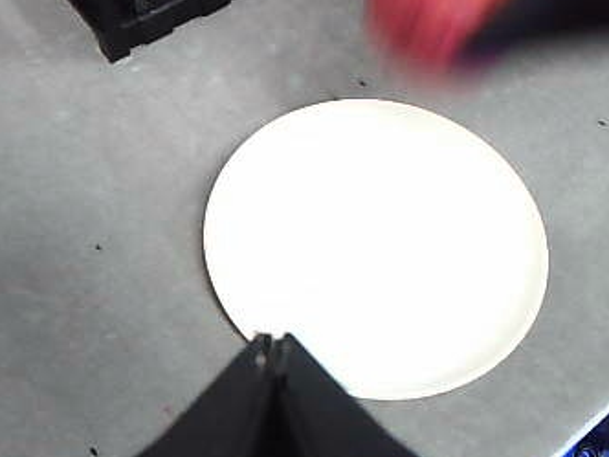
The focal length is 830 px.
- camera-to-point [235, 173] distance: 520 mm
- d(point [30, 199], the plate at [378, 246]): 218 mm
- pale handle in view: no
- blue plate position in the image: blue plate not found
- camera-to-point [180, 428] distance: 98 mm
